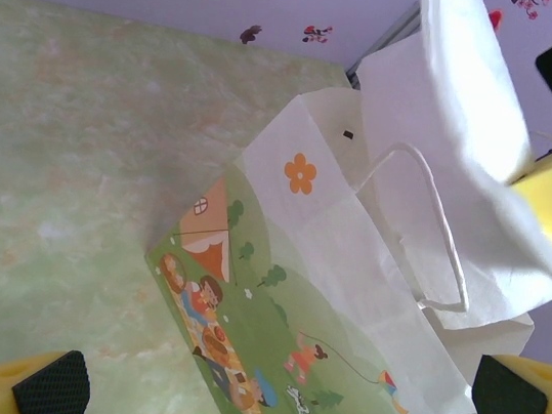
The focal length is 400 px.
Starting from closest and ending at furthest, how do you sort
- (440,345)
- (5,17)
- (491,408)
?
1. (491,408)
2. (440,345)
3. (5,17)

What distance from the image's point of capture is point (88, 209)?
0.413m

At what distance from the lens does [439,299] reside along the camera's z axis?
0.211 metres

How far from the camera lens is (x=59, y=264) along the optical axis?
373mm

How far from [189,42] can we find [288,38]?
0.656 ft

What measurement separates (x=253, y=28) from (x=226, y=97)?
15.5cm

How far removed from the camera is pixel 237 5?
0.627 metres

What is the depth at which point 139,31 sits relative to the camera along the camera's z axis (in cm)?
57.5

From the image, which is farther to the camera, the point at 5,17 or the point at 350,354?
the point at 5,17

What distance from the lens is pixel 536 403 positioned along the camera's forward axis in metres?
0.071

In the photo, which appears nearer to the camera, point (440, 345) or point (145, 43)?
point (440, 345)

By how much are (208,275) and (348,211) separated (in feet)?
0.535

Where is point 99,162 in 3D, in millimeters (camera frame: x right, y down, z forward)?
(-195, -49, 446)

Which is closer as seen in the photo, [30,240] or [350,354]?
[350,354]

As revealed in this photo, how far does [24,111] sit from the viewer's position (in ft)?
1.384

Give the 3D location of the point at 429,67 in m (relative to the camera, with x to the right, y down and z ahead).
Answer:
(0.059, -0.054, 0.156)

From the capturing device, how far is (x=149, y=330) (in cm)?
39.2

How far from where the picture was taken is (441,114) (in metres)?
0.158

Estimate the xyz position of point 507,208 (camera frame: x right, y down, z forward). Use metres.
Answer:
(0.085, 0.001, 0.146)

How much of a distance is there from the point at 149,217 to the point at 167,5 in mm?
325

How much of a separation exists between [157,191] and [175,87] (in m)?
0.175

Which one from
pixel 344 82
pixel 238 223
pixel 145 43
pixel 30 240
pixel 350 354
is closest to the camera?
pixel 350 354

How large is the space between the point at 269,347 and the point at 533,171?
0.217 meters
